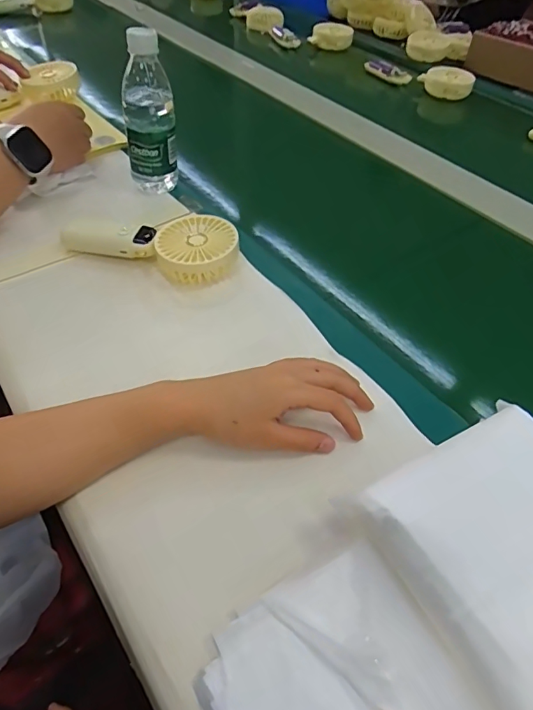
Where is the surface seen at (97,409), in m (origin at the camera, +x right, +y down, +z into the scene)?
(-0.127, 0.041, 0.358)

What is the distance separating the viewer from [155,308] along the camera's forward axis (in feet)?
1.646

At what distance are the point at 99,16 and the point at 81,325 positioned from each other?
1.151m

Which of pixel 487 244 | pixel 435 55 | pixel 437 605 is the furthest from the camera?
pixel 435 55

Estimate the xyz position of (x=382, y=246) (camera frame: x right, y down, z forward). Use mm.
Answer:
(182, -169, 748)

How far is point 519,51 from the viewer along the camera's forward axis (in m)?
0.942

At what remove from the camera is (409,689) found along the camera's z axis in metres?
0.250

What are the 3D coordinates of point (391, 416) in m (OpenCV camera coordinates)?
(0.111, 0.054, 0.423)

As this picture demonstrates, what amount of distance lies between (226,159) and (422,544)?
123.6cm

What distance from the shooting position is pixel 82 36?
1195mm

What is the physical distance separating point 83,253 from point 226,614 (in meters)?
0.402

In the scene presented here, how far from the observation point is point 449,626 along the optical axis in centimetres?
25.1

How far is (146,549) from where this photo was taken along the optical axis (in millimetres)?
344

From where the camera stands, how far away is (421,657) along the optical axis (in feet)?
0.840

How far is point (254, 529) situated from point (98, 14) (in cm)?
140.8

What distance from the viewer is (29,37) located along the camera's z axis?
3.712ft

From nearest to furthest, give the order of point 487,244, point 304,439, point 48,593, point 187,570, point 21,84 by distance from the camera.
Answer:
1. point 187,570
2. point 304,439
3. point 48,593
4. point 487,244
5. point 21,84

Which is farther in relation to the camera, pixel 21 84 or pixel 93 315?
pixel 21 84

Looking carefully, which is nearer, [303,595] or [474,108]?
[303,595]

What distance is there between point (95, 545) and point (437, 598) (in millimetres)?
233

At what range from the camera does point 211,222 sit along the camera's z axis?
531mm

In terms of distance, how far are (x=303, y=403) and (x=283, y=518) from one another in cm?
8.6

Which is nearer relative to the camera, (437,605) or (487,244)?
(437,605)
